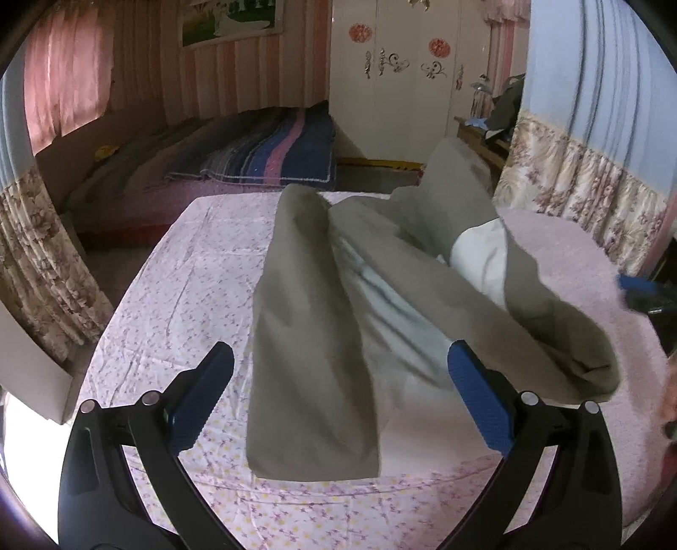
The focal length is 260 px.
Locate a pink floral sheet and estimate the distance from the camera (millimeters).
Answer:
(169,296), 294 millimeters

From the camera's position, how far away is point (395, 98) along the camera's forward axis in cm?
204.5

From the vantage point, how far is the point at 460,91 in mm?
1918

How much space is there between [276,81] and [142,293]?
3.02m

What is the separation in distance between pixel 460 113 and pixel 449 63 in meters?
0.55

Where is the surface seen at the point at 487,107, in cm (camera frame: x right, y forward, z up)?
(142.9, 185.1, 157.5)

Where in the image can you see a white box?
(30, 360)

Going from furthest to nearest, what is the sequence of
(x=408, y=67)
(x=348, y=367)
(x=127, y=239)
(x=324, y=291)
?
(x=408, y=67) → (x=127, y=239) → (x=324, y=291) → (x=348, y=367)

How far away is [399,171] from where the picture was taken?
98.75 inches

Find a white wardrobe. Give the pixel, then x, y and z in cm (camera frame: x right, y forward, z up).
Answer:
[389, 85], at (47.2, 195.3, 172.9)

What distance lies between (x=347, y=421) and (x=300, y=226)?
0.19 metres

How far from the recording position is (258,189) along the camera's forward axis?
3.984ft

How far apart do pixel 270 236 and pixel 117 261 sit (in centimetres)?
170.6

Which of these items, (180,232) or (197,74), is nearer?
(180,232)

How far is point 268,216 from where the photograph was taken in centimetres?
43.1

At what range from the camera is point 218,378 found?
0.301 ft

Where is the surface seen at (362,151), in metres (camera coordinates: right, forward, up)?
(0.234, 2.430, 1.200)

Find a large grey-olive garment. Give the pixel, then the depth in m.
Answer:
[305, 296], 0.208 m

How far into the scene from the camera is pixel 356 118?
219.6 cm

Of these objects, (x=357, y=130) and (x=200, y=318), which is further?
(x=357, y=130)

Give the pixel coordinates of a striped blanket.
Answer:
(271, 152)

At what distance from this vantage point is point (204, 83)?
219.7 centimetres
